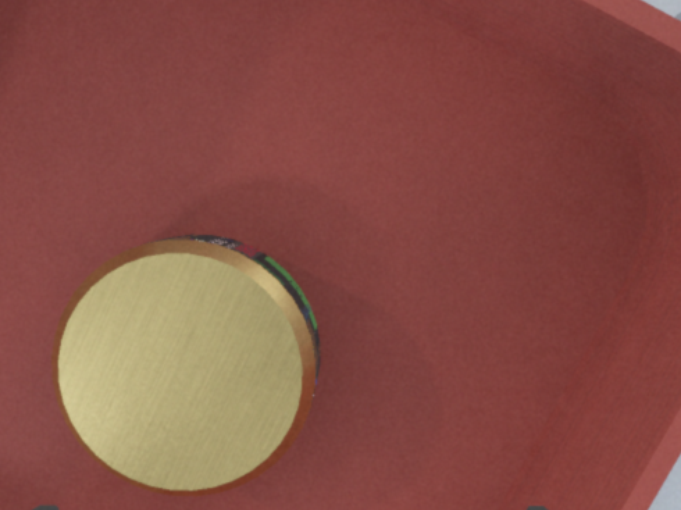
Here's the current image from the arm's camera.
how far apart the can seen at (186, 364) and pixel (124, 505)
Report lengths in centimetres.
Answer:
~8.0 centimetres
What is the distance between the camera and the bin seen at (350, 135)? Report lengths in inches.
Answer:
~9.4 inches
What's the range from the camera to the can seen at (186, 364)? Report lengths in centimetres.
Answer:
~21.2 centimetres
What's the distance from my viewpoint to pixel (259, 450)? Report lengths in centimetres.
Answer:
~21.4 centimetres
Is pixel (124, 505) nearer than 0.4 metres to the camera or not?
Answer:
yes
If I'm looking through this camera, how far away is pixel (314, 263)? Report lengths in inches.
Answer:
~9.6 inches
